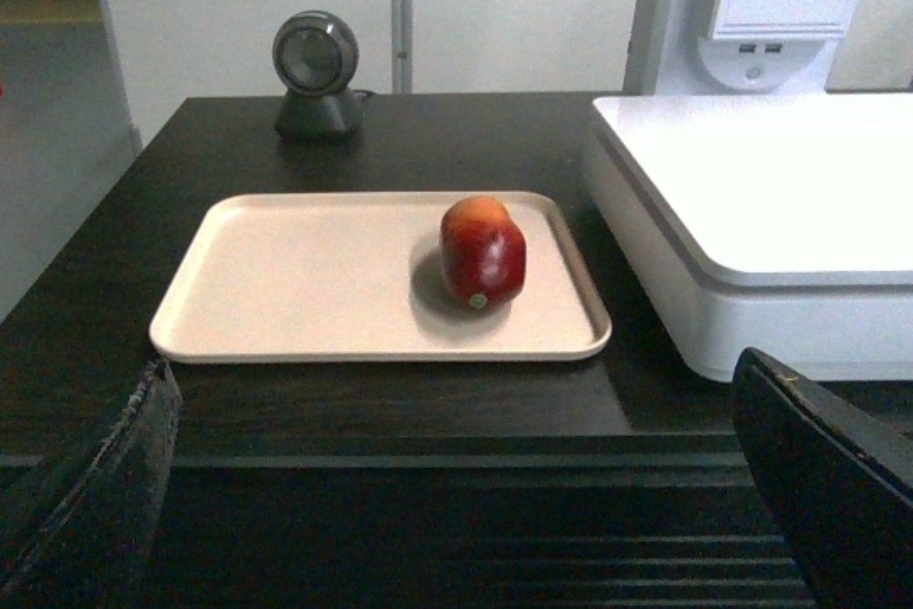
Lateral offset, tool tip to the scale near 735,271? About 0.171 m to the right.
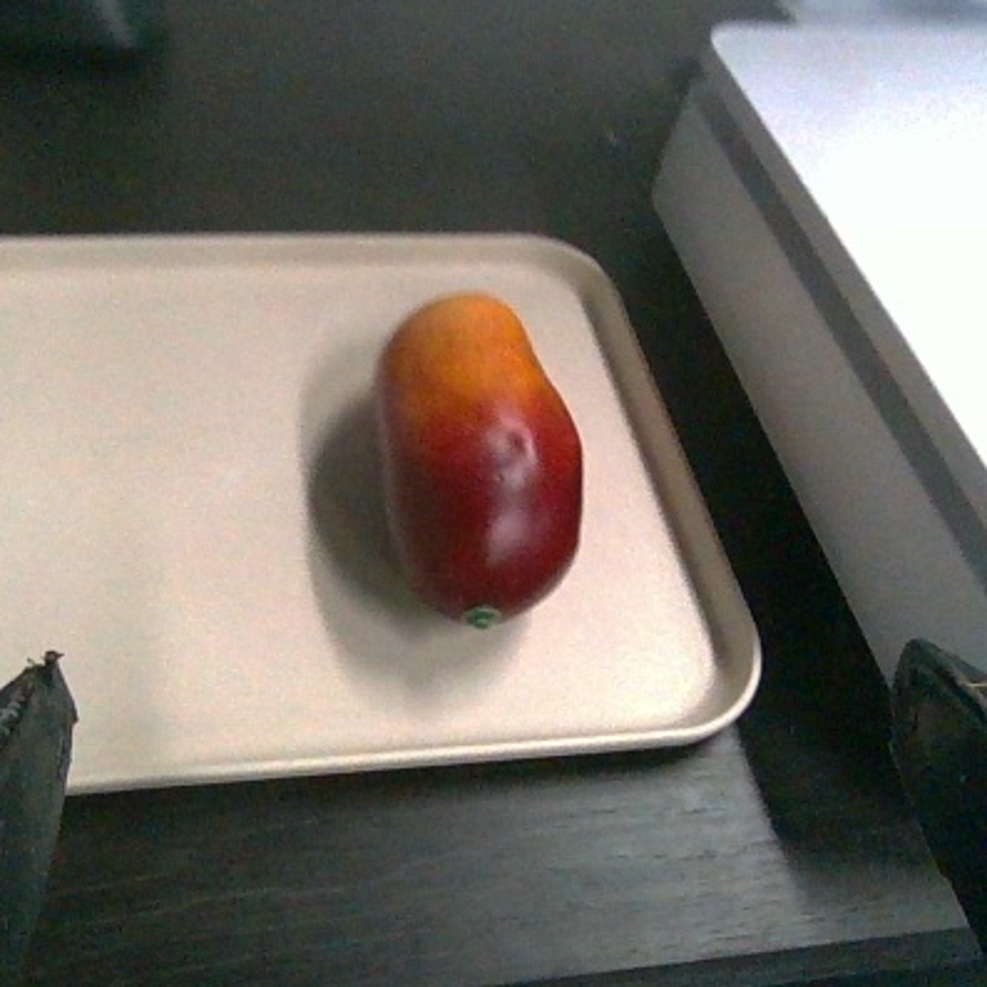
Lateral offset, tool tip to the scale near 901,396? About 0.129 m to the right.
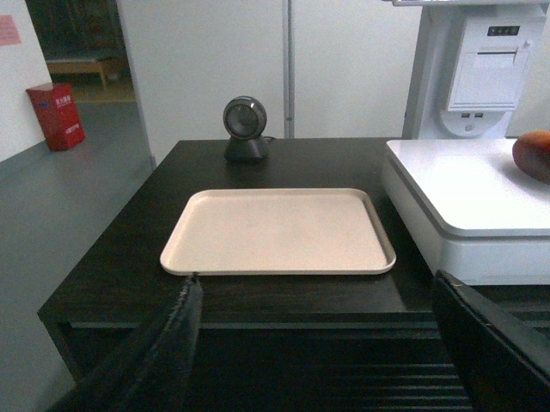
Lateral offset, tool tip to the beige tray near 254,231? About 0.050 m to the left.
